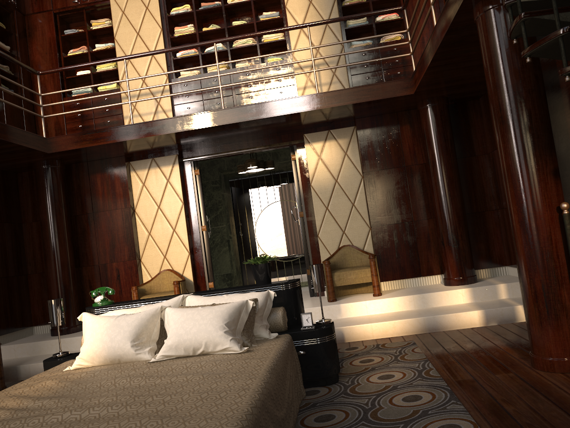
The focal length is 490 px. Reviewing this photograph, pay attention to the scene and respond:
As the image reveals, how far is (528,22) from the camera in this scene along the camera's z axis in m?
2.36

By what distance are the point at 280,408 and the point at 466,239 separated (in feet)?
11.2

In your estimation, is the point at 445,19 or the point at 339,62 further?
the point at 339,62

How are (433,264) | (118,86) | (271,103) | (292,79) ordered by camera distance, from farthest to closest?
(118,86)
(292,79)
(433,264)
(271,103)

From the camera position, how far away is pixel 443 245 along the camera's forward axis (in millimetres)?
5046

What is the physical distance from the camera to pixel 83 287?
5742mm

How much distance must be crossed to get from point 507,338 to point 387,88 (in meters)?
2.53

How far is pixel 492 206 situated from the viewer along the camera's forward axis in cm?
531

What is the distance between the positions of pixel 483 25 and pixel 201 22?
416 centimetres

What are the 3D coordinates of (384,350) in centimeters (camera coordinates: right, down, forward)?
(77, 105, 380)

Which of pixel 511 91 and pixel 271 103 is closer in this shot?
pixel 511 91

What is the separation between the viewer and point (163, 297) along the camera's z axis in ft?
11.7

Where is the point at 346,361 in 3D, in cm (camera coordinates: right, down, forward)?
(45, 109, 364)

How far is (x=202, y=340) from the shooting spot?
2.63 m

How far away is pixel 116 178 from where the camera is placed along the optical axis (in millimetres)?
5770

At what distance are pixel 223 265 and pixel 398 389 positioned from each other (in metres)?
4.73

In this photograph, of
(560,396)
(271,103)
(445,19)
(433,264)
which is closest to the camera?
(560,396)

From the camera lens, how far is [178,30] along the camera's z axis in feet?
19.8

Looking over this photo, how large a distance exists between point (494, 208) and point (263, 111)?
267 cm

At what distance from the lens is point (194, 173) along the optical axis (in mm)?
5928

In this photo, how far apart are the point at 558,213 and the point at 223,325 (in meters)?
1.98

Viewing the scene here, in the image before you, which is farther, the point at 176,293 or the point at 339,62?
the point at 339,62

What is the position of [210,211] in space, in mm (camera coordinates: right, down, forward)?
(-1116, -37, 7361)
